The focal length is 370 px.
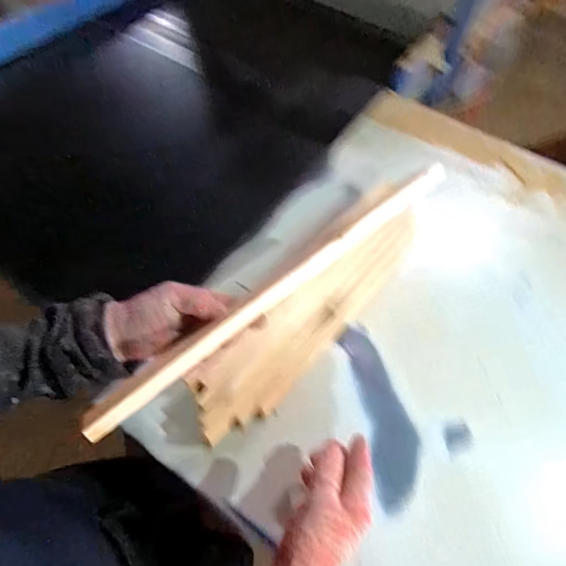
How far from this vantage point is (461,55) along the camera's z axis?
99.2 centimetres

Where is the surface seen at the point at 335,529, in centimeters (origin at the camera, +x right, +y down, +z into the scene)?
(5.0, 23.6, 33.5)

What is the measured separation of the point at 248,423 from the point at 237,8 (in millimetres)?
1326

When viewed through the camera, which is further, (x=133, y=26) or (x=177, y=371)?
(x=133, y=26)

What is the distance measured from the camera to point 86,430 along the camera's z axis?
309 millimetres

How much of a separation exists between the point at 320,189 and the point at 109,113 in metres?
0.647

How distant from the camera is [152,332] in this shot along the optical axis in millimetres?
399

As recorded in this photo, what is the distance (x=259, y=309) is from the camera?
0.382m

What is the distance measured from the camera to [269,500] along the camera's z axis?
449mm

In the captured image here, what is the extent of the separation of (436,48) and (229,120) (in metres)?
0.529

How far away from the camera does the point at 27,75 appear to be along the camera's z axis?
3.039 ft

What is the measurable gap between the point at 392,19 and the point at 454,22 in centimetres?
23.3

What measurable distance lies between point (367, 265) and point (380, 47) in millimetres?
903

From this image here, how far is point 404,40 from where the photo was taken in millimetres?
1144

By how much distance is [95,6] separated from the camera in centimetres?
110.3

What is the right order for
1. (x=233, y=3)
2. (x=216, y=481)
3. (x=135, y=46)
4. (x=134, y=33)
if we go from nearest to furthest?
(x=216, y=481) → (x=135, y=46) → (x=134, y=33) → (x=233, y=3)

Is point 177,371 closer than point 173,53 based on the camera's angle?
Yes

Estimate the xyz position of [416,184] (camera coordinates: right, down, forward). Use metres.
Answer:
(0.164, -0.118, 0.475)

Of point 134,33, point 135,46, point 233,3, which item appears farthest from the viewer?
point 233,3

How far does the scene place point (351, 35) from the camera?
3.889ft

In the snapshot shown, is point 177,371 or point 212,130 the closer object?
point 177,371

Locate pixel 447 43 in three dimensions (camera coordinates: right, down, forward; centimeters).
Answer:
(40.1, -57.7, 97.2)

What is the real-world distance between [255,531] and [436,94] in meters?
1.131
